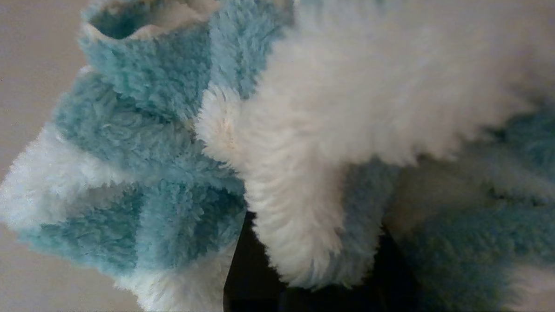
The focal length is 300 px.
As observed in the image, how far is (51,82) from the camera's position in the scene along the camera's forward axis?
153 millimetres

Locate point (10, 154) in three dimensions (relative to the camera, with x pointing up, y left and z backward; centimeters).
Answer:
(0.1, 12.7, -14.2)

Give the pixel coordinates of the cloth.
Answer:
(279,128)

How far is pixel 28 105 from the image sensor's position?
0.149 metres

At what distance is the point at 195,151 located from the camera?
0.098 metres

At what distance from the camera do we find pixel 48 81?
0.500 feet

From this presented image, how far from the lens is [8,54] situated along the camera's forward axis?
0.155 meters

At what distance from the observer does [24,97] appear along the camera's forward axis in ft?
0.492

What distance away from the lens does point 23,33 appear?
158 millimetres

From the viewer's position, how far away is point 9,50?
0.155 meters

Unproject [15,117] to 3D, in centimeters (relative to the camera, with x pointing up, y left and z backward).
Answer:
(1.9, 12.9, -14.7)
